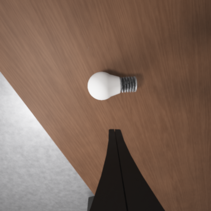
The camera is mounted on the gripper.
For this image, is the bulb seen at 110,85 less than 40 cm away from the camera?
Yes.
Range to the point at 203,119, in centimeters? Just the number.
25.6
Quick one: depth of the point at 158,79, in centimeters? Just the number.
21.8
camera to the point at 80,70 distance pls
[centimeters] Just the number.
20.8
